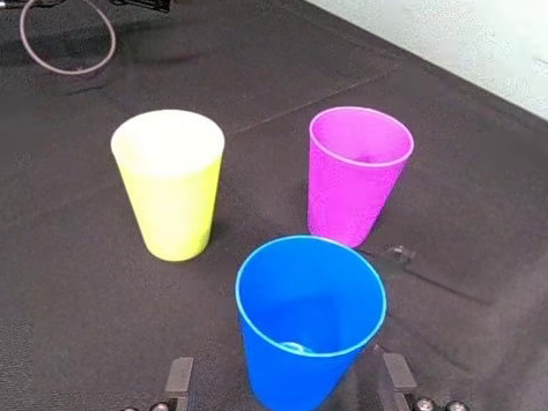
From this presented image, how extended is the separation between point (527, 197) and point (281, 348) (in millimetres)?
305

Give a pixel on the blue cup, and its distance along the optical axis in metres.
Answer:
(306, 322), 0.252 metres

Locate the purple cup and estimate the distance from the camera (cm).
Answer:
(357,173), 26.7 cm

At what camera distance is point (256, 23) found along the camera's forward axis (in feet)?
1.979

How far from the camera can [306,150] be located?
1.337 ft

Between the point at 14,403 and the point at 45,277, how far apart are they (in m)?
0.082

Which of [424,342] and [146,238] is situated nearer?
[424,342]

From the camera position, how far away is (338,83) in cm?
50.3

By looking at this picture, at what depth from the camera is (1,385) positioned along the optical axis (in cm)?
22.7

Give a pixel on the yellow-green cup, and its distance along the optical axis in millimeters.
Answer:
[170,185], 243 millimeters

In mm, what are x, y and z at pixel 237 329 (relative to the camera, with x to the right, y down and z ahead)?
(-22, 74, 267)

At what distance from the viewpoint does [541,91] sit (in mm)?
728

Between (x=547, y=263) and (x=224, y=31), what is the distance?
1.445 feet

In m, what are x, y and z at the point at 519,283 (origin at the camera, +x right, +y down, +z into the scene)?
(0.169, 0.054, 0.315)

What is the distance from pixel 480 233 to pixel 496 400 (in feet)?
0.446

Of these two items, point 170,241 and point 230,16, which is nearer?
point 170,241

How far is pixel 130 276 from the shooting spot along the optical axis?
0.288m

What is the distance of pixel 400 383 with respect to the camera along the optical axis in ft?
0.524

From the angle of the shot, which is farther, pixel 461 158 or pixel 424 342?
pixel 461 158

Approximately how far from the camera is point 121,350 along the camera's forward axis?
25.0 cm
